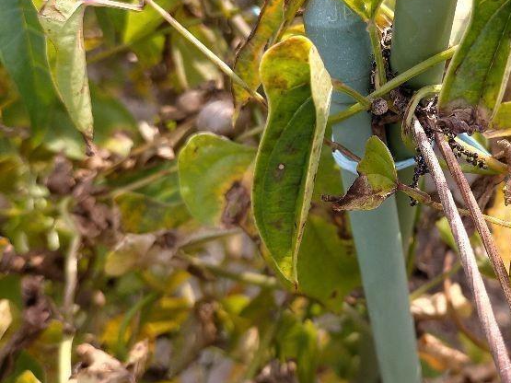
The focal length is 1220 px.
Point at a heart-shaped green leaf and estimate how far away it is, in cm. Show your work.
Position in the image: (288, 146)
Edges: (278, 270), (300, 37)
Size in the image = √((300 − 278)² + (270 − 37)²) = 234 px
True size ≈ 6.4 cm
Distance = focal length × true size / size in the image = 1220 × 6.4 / 234 = 33.4 cm
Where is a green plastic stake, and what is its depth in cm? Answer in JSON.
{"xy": [377, 253], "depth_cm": 41.3}
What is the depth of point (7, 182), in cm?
57.1
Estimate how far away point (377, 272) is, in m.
0.42
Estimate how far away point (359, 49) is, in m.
0.36
